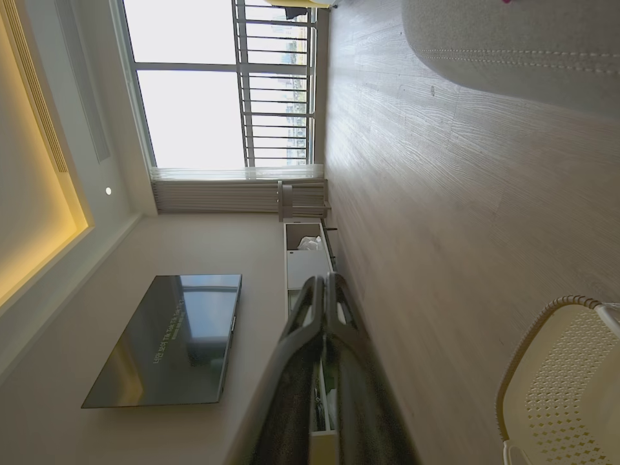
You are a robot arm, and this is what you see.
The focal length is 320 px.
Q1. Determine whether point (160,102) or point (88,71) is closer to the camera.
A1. point (88,71)

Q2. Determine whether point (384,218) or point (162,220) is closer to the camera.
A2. point (384,218)

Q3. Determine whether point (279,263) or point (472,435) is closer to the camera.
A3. point (472,435)

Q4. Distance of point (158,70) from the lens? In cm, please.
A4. 300 cm

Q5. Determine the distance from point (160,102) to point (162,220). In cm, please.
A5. 115 cm

